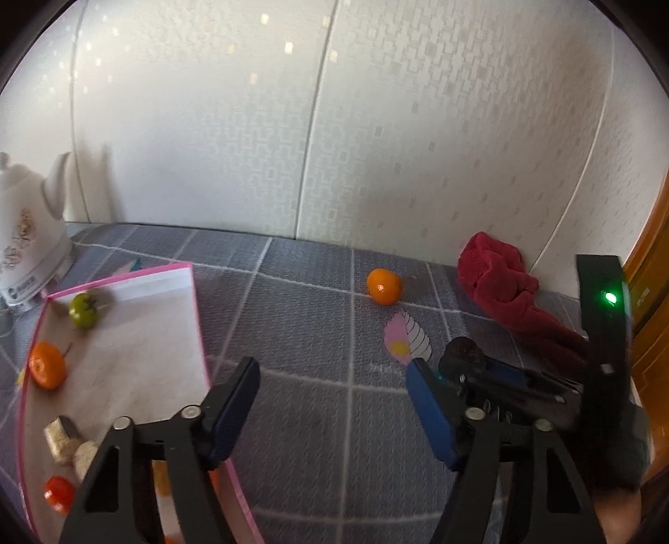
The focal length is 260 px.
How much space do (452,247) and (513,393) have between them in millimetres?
261

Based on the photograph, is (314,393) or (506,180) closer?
(314,393)

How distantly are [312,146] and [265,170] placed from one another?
2.39 inches

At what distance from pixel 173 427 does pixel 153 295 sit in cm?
19.7

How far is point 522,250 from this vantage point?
0.321m

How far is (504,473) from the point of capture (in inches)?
5.49

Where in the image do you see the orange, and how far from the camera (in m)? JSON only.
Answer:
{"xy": [384, 286], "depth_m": 0.246}

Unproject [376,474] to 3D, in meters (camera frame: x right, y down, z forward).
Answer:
(0.029, 0.124, 0.141)

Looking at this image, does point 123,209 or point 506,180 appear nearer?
point 506,180

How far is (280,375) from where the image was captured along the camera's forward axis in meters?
0.186

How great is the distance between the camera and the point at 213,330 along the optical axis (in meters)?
0.201

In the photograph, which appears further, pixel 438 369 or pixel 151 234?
pixel 151 234

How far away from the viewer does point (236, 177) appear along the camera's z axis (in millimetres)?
268

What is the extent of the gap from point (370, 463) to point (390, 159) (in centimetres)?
28.7

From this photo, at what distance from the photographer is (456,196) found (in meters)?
0.276

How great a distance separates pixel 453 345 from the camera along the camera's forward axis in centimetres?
19.6

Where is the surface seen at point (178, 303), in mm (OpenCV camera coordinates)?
(-144, 11, 209)

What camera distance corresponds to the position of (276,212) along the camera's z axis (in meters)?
0.302
